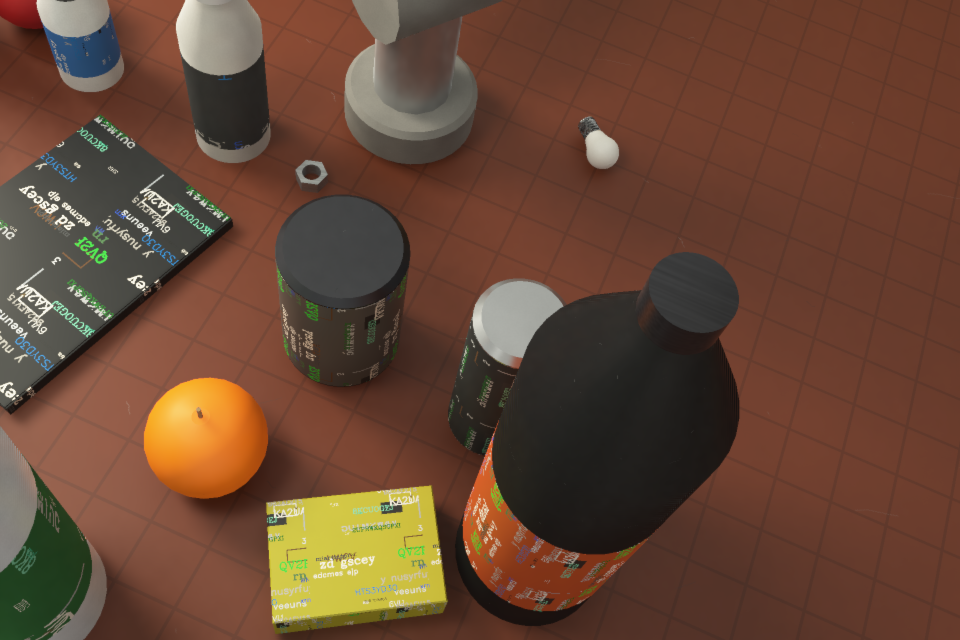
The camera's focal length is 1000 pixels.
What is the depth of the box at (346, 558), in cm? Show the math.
Real span ≈ 9.3 cm
Endpoints: (270, 568), (439, 547)
Span in the image = √((439 - 270)² + (568 - 547)²) = 170 px
Distance = focal length · real span / span in the image = 1000 · 9.3 / 170 = 54.7 cm
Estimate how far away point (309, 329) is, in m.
0.56
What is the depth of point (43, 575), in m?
0.45
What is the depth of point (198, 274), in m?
0.65
